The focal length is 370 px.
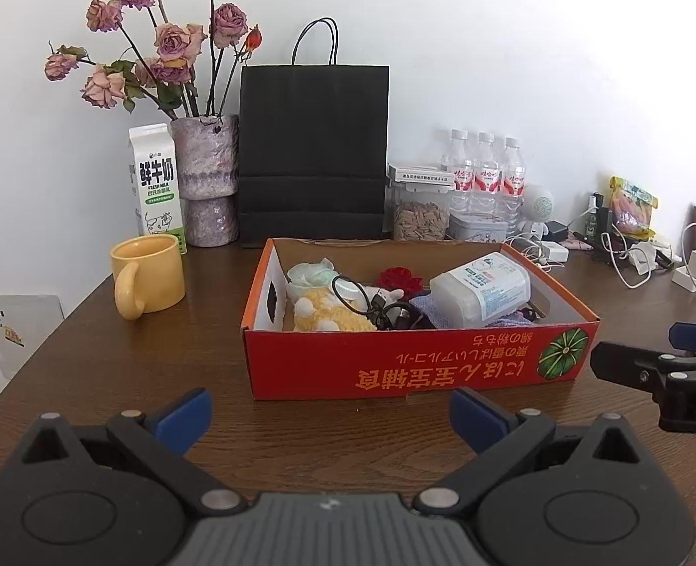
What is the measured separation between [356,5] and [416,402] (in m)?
0.714

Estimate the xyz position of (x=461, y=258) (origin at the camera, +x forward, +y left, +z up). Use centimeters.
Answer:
(50.7, -15.9, 3.5)

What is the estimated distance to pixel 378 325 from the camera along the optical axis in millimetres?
358

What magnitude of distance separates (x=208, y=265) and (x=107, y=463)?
529mm

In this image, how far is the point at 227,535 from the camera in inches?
1.82

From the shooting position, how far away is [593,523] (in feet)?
0.141

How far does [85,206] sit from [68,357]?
1.771 feet

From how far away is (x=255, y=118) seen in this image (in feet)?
1.893

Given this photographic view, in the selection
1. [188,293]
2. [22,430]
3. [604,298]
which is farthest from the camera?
[604,298]

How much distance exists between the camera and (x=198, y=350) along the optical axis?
361 millimetres

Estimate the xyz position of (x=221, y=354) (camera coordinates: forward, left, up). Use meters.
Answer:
(0.358, 0.128, -0.072)

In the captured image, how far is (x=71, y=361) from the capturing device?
12.54 inches

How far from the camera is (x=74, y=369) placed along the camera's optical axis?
308 millimetres

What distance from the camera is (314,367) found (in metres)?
0.281

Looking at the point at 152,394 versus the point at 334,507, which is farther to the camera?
the point at 152,394

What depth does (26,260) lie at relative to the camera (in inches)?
28.40

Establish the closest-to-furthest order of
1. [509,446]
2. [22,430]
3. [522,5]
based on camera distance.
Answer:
[509,446], [22,430], [522,5]

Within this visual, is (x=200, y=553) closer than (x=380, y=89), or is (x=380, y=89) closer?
(x=200, y=553)

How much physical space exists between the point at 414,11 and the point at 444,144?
11.64 inches

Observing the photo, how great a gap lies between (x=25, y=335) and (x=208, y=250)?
0.759m

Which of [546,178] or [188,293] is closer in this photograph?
[188,293]

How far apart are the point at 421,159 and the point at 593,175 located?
46.7cm

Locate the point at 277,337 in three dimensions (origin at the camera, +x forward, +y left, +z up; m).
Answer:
(0.267, 0.052, -0.040)
